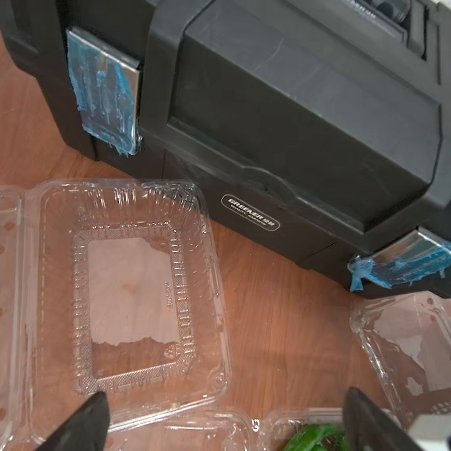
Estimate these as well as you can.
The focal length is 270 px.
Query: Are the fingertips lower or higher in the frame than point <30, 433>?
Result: Higher.
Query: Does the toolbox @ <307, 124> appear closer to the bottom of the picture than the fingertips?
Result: Nope.
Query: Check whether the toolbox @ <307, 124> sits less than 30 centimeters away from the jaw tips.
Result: Yep.
